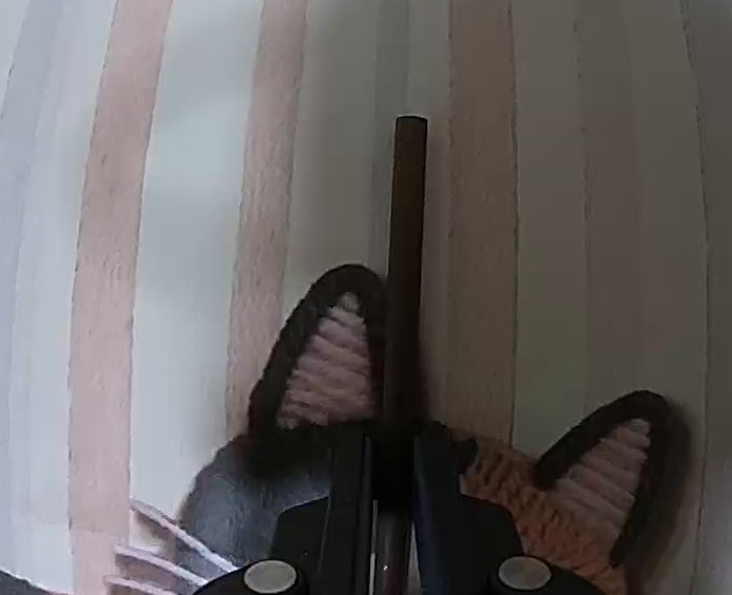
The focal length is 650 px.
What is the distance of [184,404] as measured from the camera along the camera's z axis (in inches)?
4.89

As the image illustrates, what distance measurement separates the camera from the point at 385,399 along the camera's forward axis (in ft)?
0.40

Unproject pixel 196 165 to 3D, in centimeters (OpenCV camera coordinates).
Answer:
(-3.5, -2.7, 12.8)

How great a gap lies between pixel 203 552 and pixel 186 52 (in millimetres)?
106

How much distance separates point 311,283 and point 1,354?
72 mm

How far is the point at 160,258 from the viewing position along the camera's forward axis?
0.417 feet

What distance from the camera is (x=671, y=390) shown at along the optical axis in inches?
4.79

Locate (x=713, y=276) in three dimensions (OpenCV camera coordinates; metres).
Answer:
(0.074, -0.004, 0.123)

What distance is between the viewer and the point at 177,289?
12.6 cm

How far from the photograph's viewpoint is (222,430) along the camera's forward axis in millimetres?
124

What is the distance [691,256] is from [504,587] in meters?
0.09

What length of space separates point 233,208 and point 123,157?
2.8cm

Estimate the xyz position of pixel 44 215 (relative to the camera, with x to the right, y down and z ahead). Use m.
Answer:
(-0.071, -0.018, 0.129)

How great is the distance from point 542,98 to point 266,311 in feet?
0.24

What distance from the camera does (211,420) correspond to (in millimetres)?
124

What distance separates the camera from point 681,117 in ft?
0.41

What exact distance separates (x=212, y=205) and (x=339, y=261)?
28 mm

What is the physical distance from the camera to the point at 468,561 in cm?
7.9
